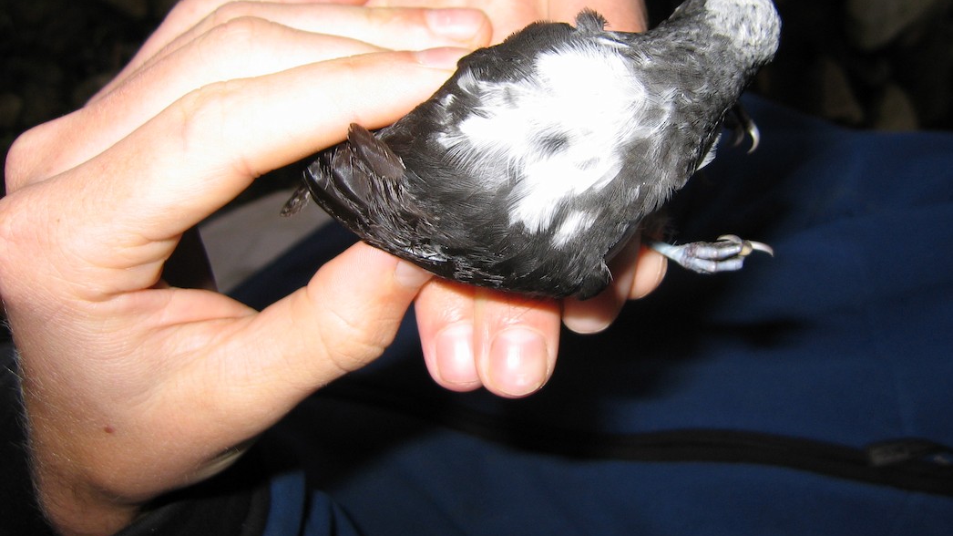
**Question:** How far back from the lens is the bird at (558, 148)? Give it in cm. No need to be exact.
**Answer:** It's about 20 centimetres away.

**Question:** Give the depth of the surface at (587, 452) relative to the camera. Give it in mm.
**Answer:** The camera is 270 millimetres from the surface at (587, 452).

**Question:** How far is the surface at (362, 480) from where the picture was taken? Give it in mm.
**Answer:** I'd say 280 millimetres.

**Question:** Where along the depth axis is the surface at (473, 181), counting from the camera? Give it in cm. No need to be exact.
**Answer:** Approximately 19 centimetres.

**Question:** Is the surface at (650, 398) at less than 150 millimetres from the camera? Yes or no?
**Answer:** no

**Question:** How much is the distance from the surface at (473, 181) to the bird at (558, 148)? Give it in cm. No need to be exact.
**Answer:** Around 2 centimetres, point to point.

